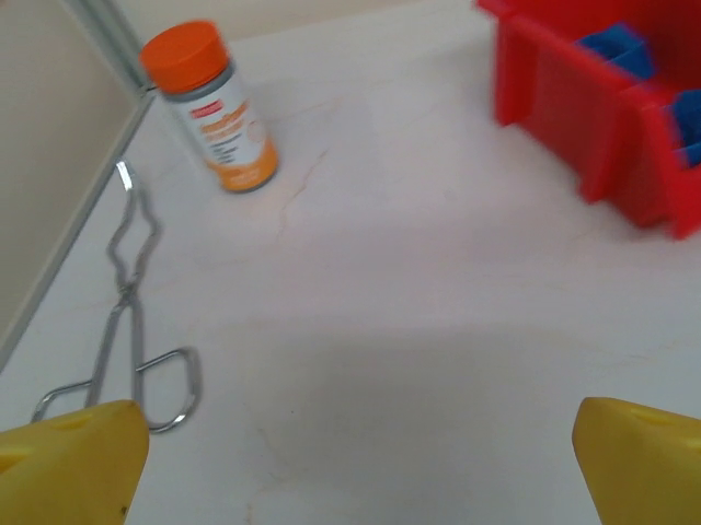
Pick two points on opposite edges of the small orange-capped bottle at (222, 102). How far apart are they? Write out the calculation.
Actual size ≈ 4.5 cm
Edges: (184, 124), (244, 91)
Apparent size = sqrt((244 - 184)^2 + (124 - 91)^2) = 68 px
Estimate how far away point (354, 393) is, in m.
0.218
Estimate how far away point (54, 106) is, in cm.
41.4
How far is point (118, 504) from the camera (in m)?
0.085
